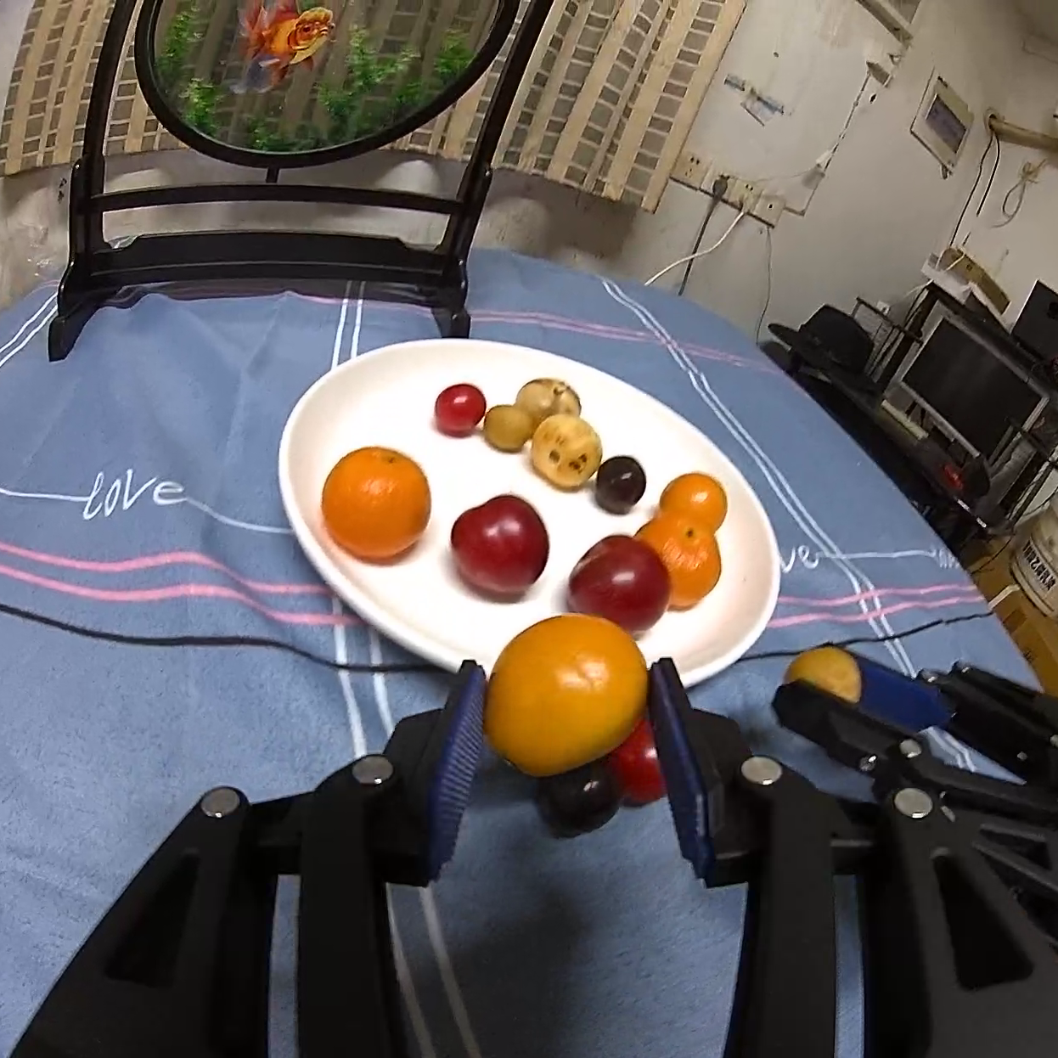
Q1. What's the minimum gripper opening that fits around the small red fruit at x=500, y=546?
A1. 3.8 cm

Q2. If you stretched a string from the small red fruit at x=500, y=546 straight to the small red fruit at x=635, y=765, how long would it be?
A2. 9.2 cm

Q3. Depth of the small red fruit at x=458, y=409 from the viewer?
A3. 27.5 cm

